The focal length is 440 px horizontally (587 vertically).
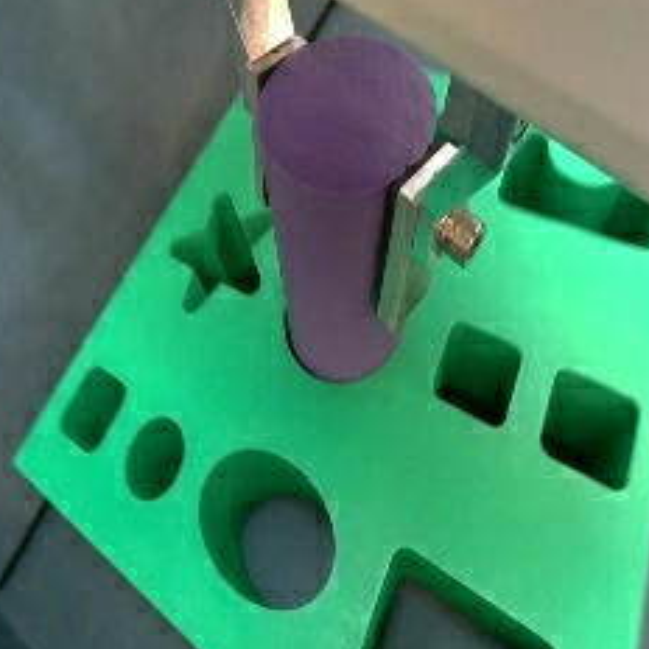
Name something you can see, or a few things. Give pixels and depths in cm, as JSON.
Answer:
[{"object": "green board", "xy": [158, 387], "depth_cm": 19.4}]

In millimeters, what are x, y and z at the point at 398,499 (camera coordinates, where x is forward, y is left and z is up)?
(157, -26, -47)

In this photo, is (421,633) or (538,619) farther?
(421,633)

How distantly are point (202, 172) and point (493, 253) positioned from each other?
15.7 centimetres

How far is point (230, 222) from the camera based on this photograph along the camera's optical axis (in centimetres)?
24.5

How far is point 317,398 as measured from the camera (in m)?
0.178

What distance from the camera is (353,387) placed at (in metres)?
0.177

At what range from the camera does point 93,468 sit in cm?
18.3

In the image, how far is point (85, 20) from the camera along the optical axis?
0.263m

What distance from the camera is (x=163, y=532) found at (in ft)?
0.547

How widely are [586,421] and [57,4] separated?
0.325 meters

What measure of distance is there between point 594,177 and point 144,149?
0.829 feet

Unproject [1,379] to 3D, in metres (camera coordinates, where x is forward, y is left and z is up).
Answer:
(0.227, 0.174, -0.022)

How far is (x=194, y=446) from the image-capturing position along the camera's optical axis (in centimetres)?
17.9

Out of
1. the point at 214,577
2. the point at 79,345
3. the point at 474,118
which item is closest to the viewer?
the point at 474,118

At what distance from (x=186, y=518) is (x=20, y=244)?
16.2cm

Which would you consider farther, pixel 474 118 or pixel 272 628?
pixel 272 628

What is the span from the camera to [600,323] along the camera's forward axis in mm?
170
